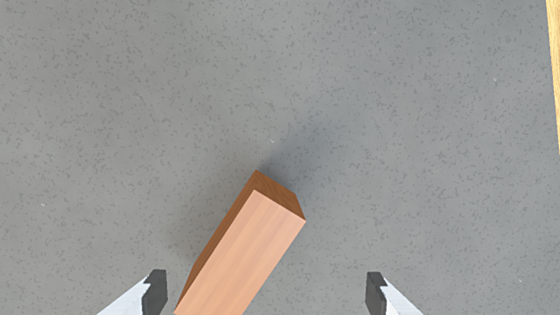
Q: Please determine whether the block @ x=242, y=249 is closer to the camera than point x=278, y=290.
A: Yes.
Q: please estimate depth for point x=537, y=156
A: From the lens, point x=537, y=156 is about 295mm away.
Q: Point x=356, y=294 is how far from the camera?
A: The distance between the lens and point x=356, y=294 is 308mm.
Q: distance from camera to point x=267, y=290?
A: From the viewpoint of this photo, point x=267, y=290 is 300mm away.
